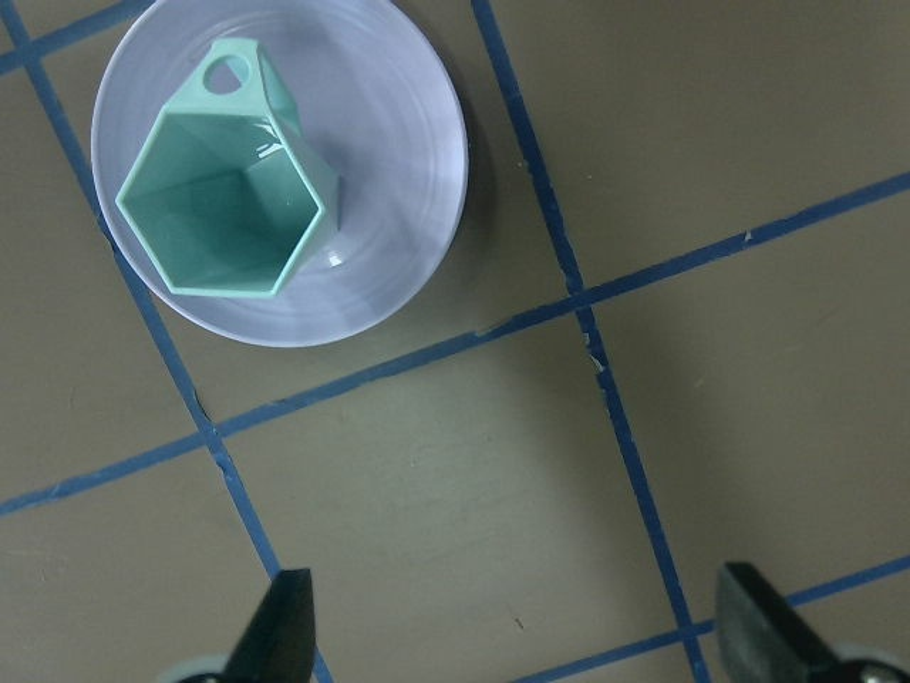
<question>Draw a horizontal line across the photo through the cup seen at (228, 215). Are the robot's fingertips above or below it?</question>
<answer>below</answer>
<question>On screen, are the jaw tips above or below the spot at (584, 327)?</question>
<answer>below</answer>
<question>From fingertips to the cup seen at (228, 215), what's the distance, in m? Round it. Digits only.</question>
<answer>0.27</answer>
